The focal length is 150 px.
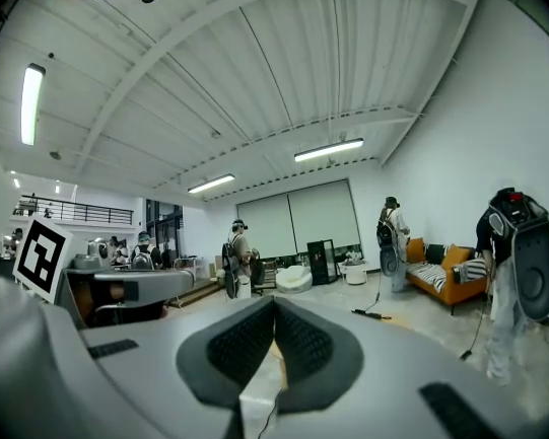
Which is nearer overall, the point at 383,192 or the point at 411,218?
the point at 411,218

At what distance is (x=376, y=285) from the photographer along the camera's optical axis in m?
2.51

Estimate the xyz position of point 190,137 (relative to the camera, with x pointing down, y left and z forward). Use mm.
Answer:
(-1256, 1274, 2016)

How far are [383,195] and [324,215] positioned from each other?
164.9 cm

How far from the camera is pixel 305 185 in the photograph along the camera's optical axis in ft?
13.46

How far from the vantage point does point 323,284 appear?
3342 millimetres

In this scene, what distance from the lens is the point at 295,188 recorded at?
4183 mm

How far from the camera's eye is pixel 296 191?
171.54 inches

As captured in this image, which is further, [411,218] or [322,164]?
[322,164]

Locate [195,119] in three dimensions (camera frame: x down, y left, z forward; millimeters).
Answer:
(-1343, 1049, 1713)

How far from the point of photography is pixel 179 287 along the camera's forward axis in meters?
0.14

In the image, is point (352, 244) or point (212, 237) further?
point (212, 237)

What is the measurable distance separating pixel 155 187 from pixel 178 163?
1.27 meters

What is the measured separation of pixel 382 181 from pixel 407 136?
147.4 centimetres

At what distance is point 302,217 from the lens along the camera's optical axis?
422.5cm

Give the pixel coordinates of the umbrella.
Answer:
(372,314)

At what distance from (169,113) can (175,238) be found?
5681 millimetres

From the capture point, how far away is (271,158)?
10.143ft
